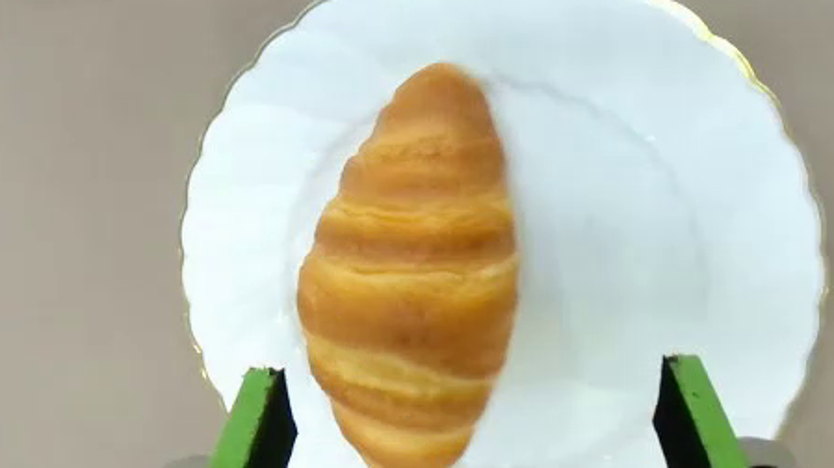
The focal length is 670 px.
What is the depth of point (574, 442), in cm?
22.7
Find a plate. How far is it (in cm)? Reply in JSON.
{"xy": [669, 218], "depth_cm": 20.4}
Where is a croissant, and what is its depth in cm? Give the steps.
Location: (409, 273)
Endpoints: (316, 238), (514, 314)
Span in the image = sqrt((514 - 316)^2 + (314 - 238)^2) = 212 px
Actual span ≈ 6.5 cm
Distance from the camera = focal length * actual span / span in the image = 670 * 6.5 / 212 = 20.5 cm
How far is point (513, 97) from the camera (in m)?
0.206
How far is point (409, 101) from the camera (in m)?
0.197
